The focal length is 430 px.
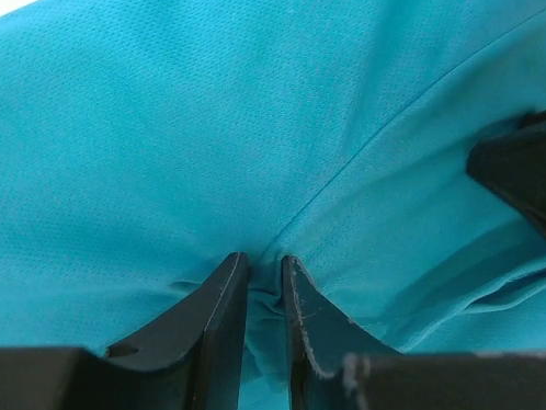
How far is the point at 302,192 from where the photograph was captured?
148 millimetres

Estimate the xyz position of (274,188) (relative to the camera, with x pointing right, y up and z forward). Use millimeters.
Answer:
(1, 6, 146)

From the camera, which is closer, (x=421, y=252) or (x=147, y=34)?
(x=147, y=34)

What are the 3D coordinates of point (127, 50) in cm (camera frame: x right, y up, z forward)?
(-4.4, 4.7, 13.0)

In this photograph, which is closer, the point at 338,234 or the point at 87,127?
the point at 87,127

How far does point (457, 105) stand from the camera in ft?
0.512

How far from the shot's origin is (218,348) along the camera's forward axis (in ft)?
0.261

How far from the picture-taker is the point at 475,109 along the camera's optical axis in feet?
0.520

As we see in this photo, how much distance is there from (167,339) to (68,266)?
0.247ft

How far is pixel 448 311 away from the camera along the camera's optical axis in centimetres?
16.6

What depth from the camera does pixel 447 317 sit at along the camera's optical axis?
167 millimetres

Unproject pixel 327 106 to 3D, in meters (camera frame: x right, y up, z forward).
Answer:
(0.019, 0.033, 0.144)

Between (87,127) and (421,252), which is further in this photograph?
(421,252)

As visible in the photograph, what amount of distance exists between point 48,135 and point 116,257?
0.043 metres

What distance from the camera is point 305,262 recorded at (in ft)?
0.500

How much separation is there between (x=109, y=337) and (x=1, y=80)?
8.8cm

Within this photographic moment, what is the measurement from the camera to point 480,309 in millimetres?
171

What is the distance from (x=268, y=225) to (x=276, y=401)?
0.069 meters

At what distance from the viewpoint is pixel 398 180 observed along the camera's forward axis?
0.511 feet

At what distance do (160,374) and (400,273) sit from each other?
13.7cm

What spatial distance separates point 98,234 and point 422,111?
119mm
